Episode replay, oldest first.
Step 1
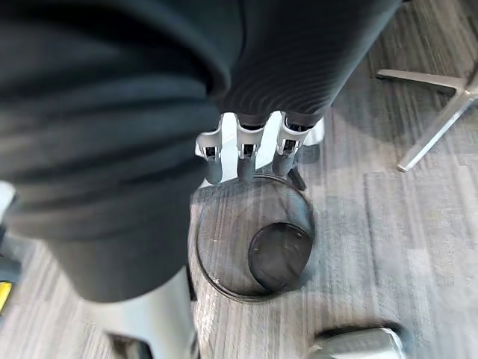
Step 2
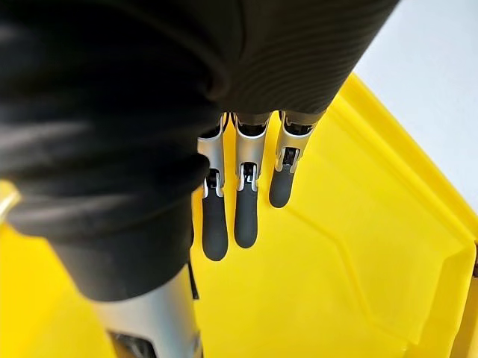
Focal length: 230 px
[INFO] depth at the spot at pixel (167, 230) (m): 0.055
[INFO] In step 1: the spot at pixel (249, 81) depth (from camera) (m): 0.069
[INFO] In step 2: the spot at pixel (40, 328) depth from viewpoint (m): 0.112
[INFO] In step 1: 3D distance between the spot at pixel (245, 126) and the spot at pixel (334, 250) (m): 0.542
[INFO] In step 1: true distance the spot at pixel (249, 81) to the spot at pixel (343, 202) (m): 0.604
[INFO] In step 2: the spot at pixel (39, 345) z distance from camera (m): 0.111
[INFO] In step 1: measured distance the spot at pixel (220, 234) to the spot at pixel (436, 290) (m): 0.528
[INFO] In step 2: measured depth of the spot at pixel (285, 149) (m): 0.131
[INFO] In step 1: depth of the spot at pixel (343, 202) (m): 0.595
